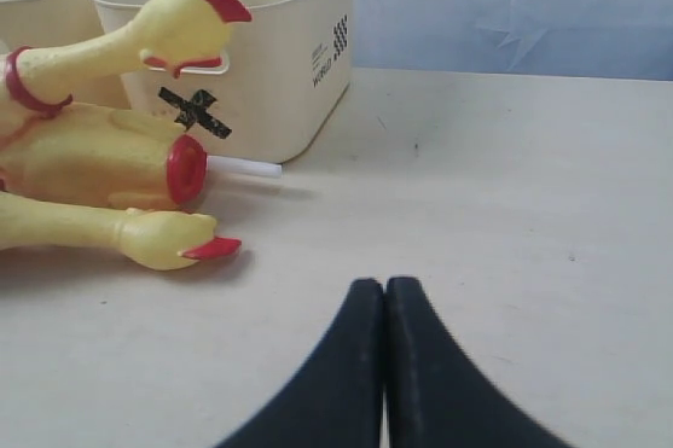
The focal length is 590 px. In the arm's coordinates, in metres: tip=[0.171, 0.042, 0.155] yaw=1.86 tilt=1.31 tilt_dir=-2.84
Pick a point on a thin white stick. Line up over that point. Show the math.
Thin white stick: pixel (219, 163)
Where the gripper would land: below the picture
Offset right in the picture ≈ -0.140 m
Offset up in the picture ≈ 0.331 m
Picture right, in the arm's axes = (cos(yaw), sin(yaw)) = (cos(1.86), sin(1.86)) = (-0.285, 0.958)
Picture up, in the arm's axes = (-sin(yaw), cos(yaw)) = (-0.958, -0.285)
Move = offset right · picture right + offset up · picture up = -0.140 · (-0.285, 0.958) + 0.331 · (-0.958, -0.285) = (-0.277, -0.228) m
Target = tip + move = (0.171, 0.042) + (-0.277, -0.228) = (-0.106, -0.186) m
Length of the move = √((-0.277)² + (-0.228)²) = 0.359 m
Lined up to begin with (within 0.02 m)? 0.359 ≥ 0.02, so no
